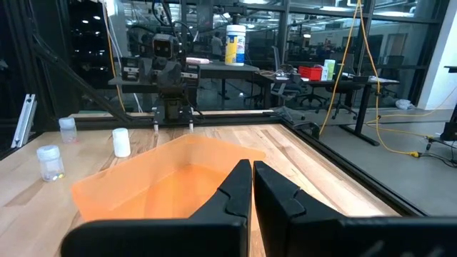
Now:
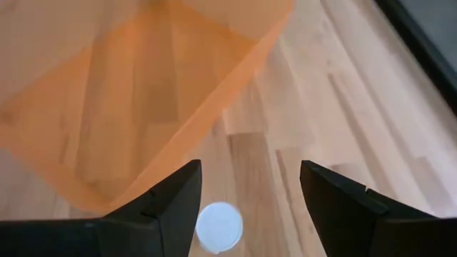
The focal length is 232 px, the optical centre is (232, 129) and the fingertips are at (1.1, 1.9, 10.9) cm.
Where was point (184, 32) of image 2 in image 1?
[204, 179]
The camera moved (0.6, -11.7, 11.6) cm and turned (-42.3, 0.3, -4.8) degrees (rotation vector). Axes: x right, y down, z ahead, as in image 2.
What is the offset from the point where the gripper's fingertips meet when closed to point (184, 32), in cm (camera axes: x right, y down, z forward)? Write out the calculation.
In image 1: (204, 179)
Lens distortion: small
With the camera's turn undone = (204, 179) rotated by (42.3, -0.3, 4.8) degrees = (202, -9)
Shift in y = -9 − 32 = -41 px
Pixels from centre = -9 − 129 = -138 px
Depth = (focal length × move down − pixels from centre × move ahead) ÷ shift = (232 × (-11.7) − (-138) × 11.6) ÷ (-41) = (-2714.4 − (-1600.8)) ÷ (-41) = -1113.6 ÷ (-41) = 27.2 cm
Right of the camera = (x − centre x) × depth ÷ focal length = (184 − 232) × 27.2 ÷ 232 = -5.6 cm
Down from the camera = (y − centre y) × depth ÷ focal length = (32 − 129) × 27.2 ÷ 232 = -11.4 cm
From the fingertips = (right, down, depth) − fingertips = (-5.6, -11.4, 27.2) − (1.1, 1.9, 10.9) = (-6.7, -13.3, 16.3) cm
If I closed now, would that point be between the fingertips? no
